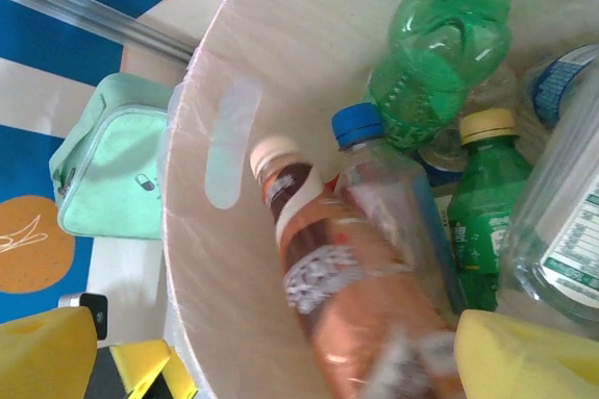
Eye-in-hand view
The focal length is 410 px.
What vertical direction in the picture is the brown-orange labelled bottle seen at (355, 297) from the green bottle seen at (444, 36), up or down? -> down
is the green bottle seen at (444, 36) on the right or left of the robot hand in this shot? -> right
To line the gripper up with the brown-orange labelled bottle seen at (355, 297) along the image's horizontal axis, should it move left or right? -> right
Would a 1 in advance along the gripper axis leave the fingertips short of the level of the brown-orange labelled bottle seen at (355, 297)? Write 1 for yes and 0 for no. -> 1
